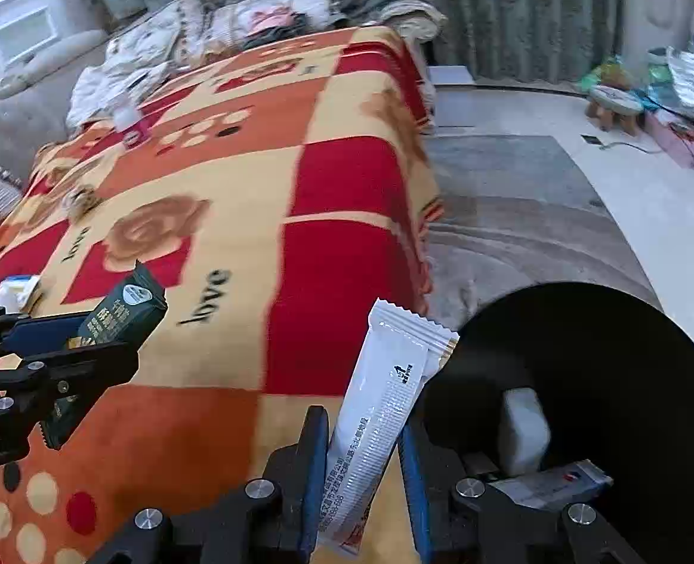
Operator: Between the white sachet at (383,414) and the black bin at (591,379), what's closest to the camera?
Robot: The white sachet
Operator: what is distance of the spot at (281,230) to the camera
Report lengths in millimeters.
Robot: 262mm
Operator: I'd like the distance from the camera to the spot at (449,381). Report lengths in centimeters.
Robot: 21.6cm
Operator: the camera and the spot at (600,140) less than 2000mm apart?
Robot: Yes
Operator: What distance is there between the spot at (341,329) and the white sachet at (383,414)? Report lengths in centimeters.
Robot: 9.6cm
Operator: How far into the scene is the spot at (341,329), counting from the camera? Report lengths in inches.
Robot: 7.7in
